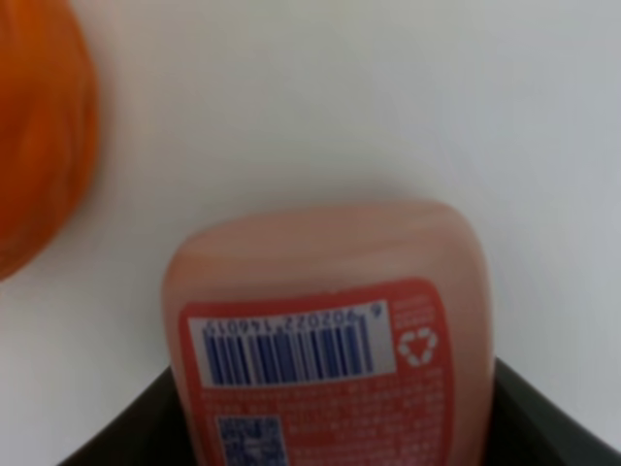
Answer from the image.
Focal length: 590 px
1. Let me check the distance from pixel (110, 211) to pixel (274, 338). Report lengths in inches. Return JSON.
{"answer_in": 2}
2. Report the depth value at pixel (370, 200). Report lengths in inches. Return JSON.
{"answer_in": 5}
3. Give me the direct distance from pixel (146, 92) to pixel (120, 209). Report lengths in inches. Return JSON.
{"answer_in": 1}
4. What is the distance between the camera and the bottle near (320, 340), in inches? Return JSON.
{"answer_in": 3}
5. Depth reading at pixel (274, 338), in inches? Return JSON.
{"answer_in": 3}
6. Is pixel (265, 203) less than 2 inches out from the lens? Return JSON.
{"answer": false}
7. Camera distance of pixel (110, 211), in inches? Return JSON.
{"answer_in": 5}
